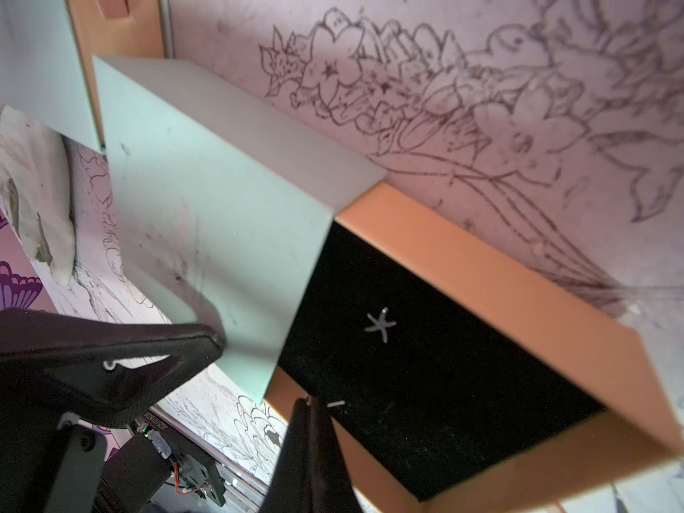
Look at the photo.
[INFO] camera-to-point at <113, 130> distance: 0.087 metres
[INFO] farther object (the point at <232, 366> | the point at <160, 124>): the point at <232, 366>
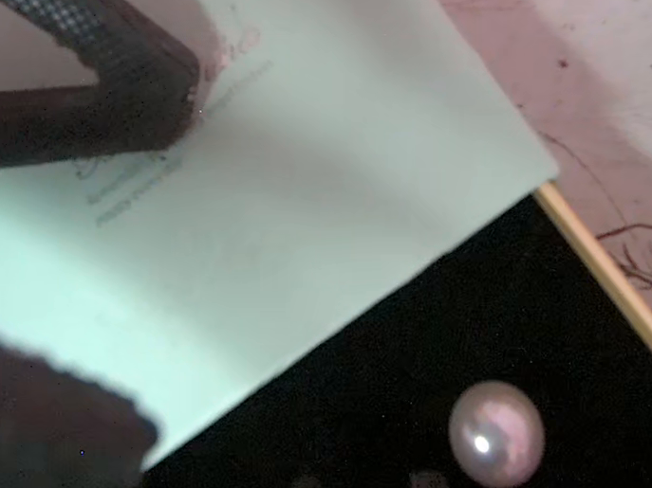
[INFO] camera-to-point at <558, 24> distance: 0.126 metres
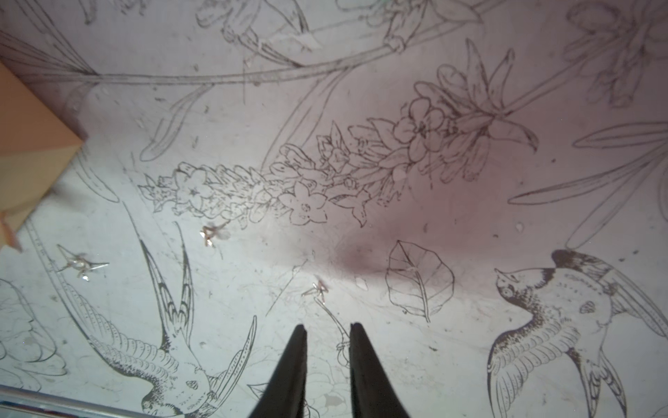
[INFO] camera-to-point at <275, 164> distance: 0.102 metres
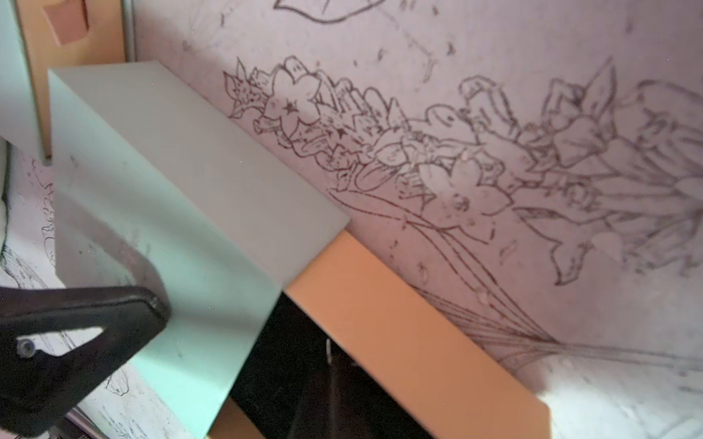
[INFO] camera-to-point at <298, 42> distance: 0.090 metres
